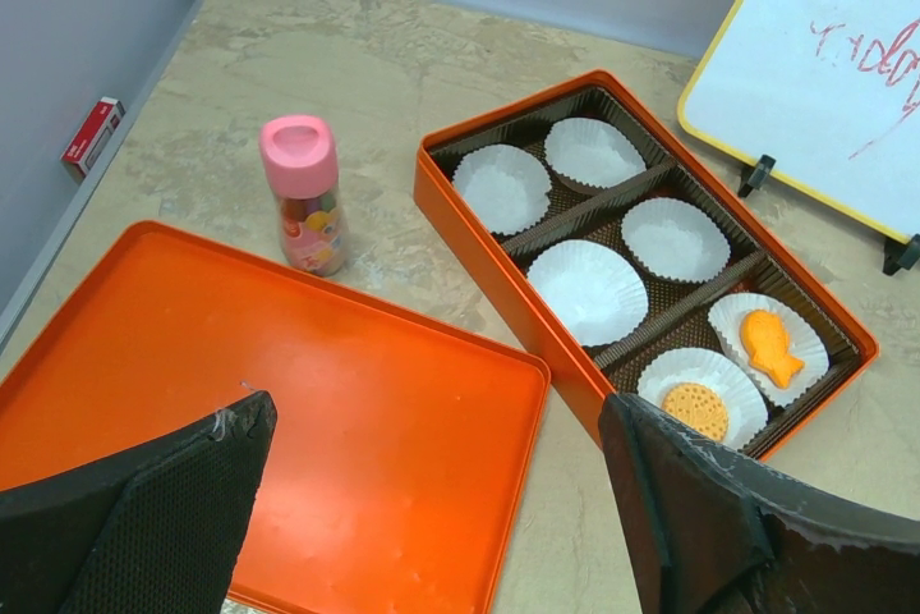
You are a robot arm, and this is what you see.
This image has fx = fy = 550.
the pink-capped bottle at column 299, row 156, width
[mm] Leave out the unit.
=> 36
how far away is the orange box at column 596, row 371 from the white paper cup at column 671, row 236
[mm] Leave out the unit.
=> 178
How far from the camera would you say the white paper cup at column 671, row 236 is? [mm] Leave out the unit.
=> 458
